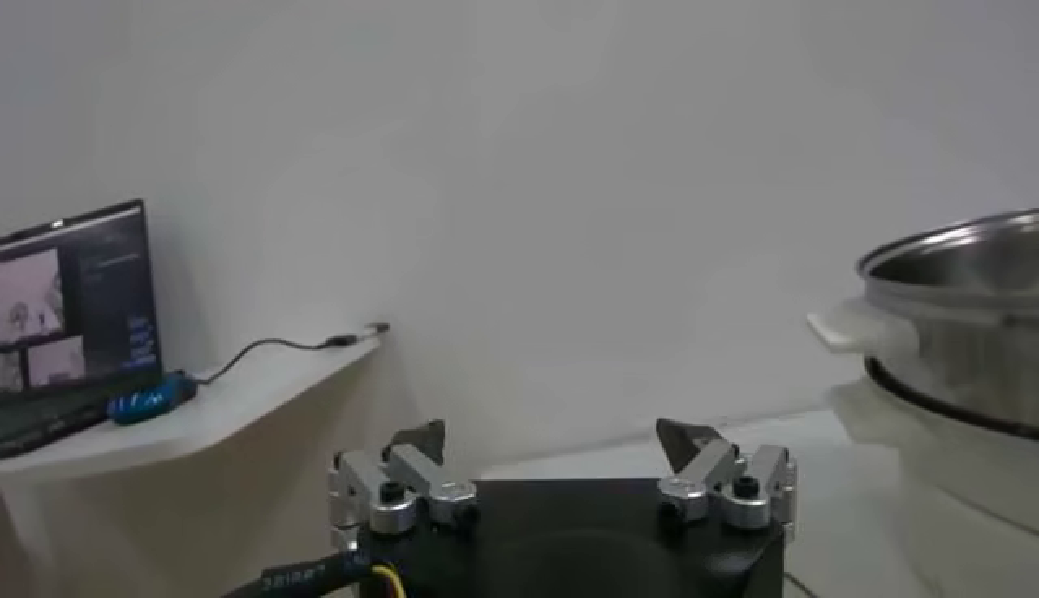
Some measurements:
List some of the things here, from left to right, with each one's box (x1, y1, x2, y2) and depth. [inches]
1. black laptop: [0, 200, 162, 458]; 29.6 in
2. black cable: [195, 323, 390, 385]; 28.5 in
3. stainless steel pot: [808, 210, 1039, 432]; 10.9 in

